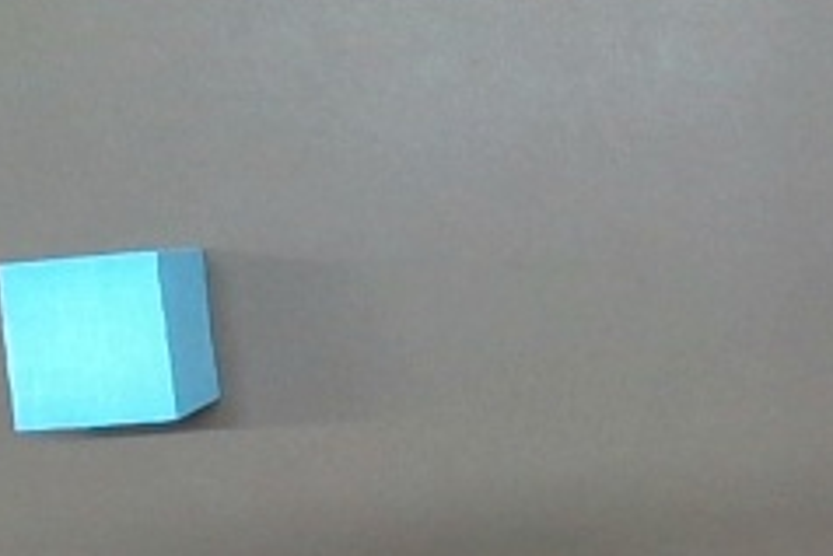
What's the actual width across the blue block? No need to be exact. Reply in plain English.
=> About 7 centimetres, judging by the image.
